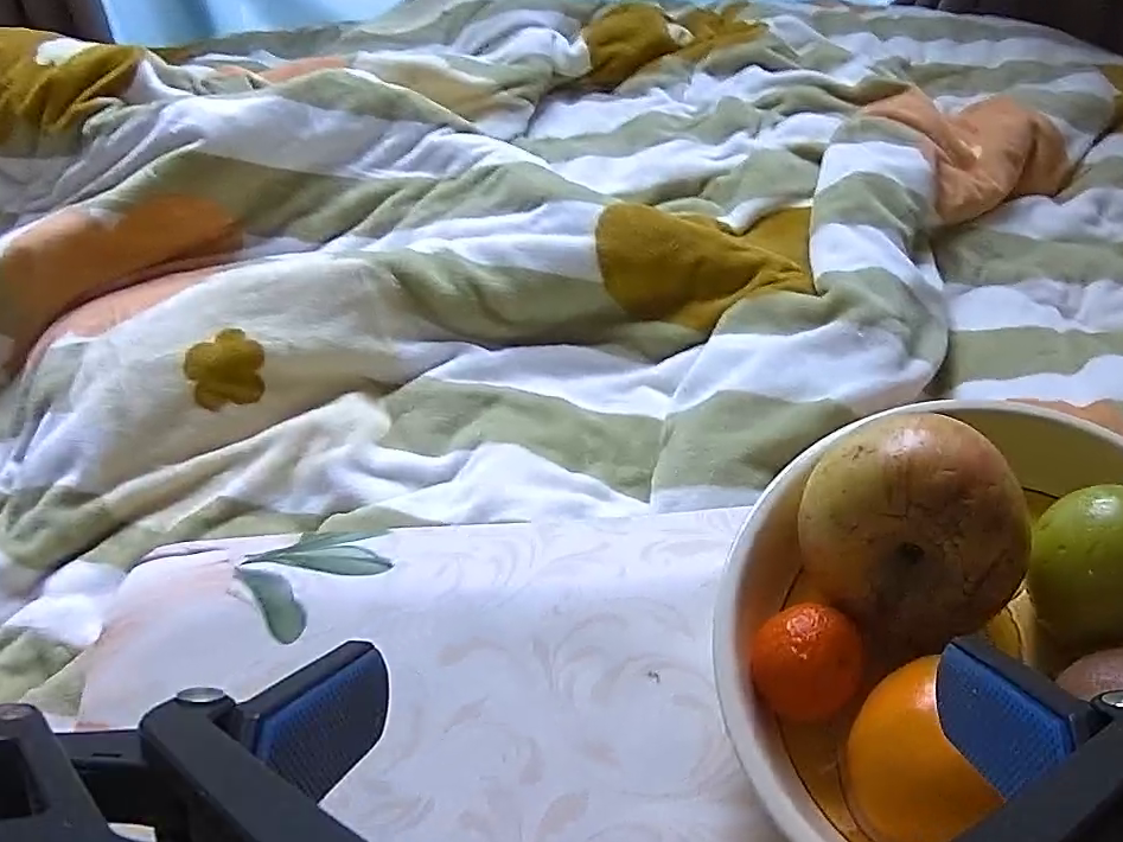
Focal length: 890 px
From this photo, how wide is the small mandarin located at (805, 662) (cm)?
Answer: about 3.4 cm
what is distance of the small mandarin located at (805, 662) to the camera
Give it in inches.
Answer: about 9.5 in
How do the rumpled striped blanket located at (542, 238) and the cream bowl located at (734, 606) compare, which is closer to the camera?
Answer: the cream bowl
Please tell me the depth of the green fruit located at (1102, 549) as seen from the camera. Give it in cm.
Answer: about 24.7 cm
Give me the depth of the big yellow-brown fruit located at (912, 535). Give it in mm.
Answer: about 240 mm
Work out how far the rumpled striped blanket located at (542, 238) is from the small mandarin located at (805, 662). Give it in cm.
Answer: about 48.5 cm
